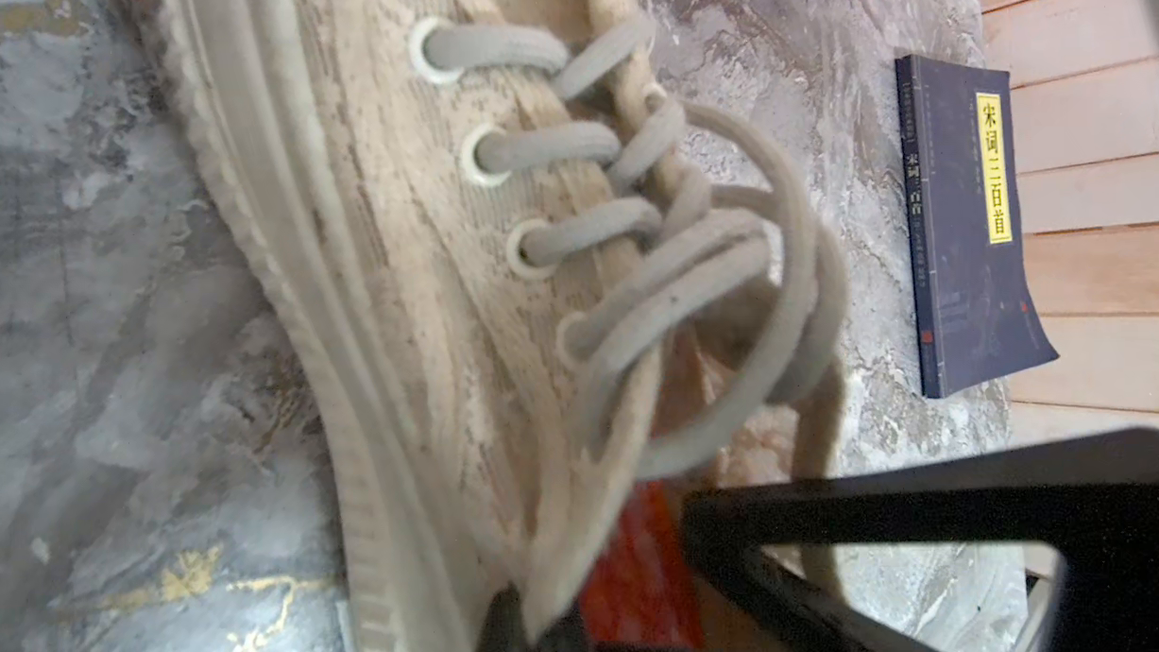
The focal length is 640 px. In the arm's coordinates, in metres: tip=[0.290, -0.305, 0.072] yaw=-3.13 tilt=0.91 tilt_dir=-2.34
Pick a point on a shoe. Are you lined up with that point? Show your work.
Shoe: at (395, 21)
Where the gripper would land if it went straight down: (361, 532)
Offset right in the picture ≈ -0.019 m, ignoring height (the point only appears right of the landing spot because of the viewpoint)
Offset up in the picture ≈ 0.086 m
Picture right, in the arm's axes = (cos(yaw), sin(yaw)) = (cos(-3.13), sin(-3.13)) = (-1.000, -0.012)
Picture up, in the arm's axes = (-sin(yaw), cos(yaw)) = (0.012, -1.000)
Move = offset right × picture right + offset up × picture up = -0.019 × (-1.000, -0.012) + 0.086 × (0.012, -1.000) = (0.020, -0.086) m
Target = tip + move = (0.290, -0.305) + (0.020, -0.086) = (0.310, -0.391) m
Length of the move = √(0.020² + (-0.086)²) = 0.088 m
Lined up (within 0.02 m)? 0.088 ≥ 0.02, so no
